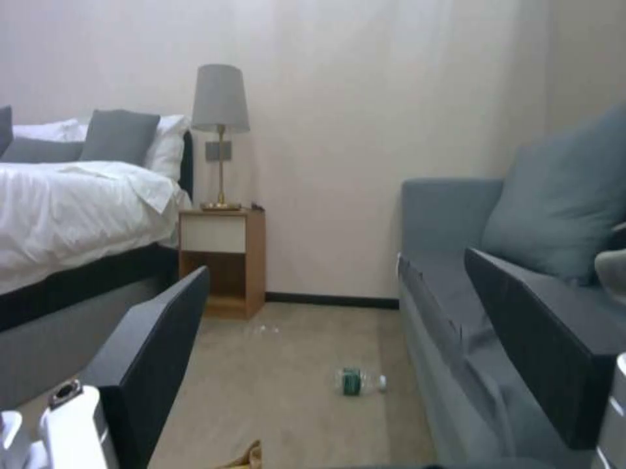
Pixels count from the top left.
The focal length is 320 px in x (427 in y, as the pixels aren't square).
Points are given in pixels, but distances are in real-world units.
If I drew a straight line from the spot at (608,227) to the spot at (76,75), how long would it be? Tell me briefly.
approx 2.86 metres
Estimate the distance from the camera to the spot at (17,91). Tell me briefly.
2.21 metres from the camera.
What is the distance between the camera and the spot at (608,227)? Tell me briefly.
Maybe 0.96 metres.
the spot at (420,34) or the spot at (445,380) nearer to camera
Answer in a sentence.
That would be the spot at (445,380).
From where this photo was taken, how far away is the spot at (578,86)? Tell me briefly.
About 1.48 metres.
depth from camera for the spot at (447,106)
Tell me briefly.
1.82 metres or so.
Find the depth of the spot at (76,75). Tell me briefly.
2.14 metres from the camera.
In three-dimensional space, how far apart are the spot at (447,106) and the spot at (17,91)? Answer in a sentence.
The distance is about 2.84 metres.
